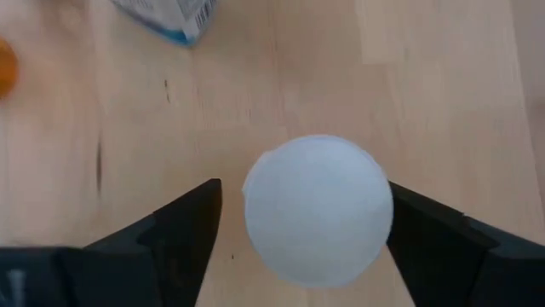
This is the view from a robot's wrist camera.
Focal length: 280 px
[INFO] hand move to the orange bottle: left 13.7cm / up 5.2cm / forward 4.3cm
